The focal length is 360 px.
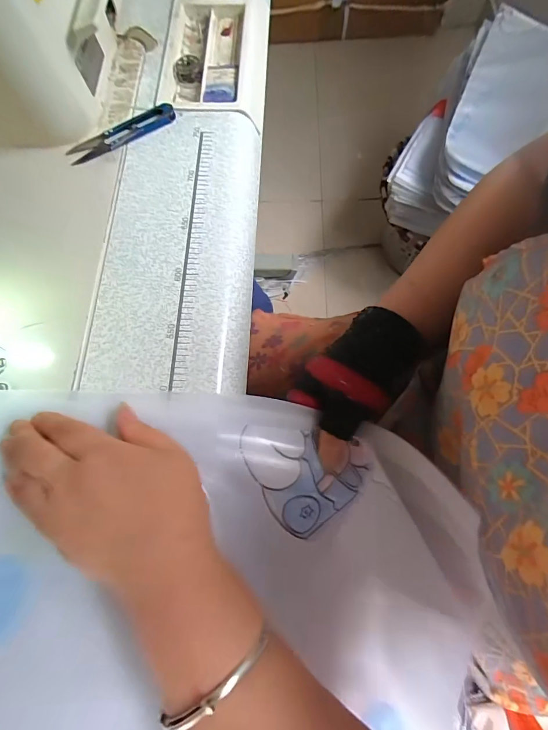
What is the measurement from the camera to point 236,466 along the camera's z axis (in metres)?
0.251

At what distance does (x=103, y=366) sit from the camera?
27.6cm

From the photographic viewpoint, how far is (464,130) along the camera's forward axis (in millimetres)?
698

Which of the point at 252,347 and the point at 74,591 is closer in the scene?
the point at 74,591

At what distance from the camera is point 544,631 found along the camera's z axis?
16.2 centimetres

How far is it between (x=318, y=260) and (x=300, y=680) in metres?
1.071

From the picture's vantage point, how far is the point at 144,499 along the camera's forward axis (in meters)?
0.199

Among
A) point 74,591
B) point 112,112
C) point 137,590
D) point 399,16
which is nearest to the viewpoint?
point 137,590

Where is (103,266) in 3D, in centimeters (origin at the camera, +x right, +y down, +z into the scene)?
(-14.1, -8.1, 30.0)

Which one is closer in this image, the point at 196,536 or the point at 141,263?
the point at 196,536

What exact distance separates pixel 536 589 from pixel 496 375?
0.104m

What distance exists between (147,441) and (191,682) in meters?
0.125

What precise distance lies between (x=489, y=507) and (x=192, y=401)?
19.7 centimetres

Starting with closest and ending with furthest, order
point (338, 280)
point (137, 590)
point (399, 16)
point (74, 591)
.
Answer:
point (137, 590)
point (74, 591)
point (338, 280)
point (399, 16)

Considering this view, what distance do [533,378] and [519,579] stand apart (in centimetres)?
9.8

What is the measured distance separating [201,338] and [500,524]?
0.223 metres

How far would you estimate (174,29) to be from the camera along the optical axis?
37.7cm

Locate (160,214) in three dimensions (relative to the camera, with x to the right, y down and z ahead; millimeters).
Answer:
(-99, -131, 315)

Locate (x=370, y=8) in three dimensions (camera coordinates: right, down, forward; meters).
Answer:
(0.356, -1.320, 1.344)

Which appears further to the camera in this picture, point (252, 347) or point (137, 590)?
point (252, 347)

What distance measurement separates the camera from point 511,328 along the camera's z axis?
7.84 inches

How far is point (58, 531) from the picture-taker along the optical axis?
20.5 centimetres

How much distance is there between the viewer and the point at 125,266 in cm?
30.0
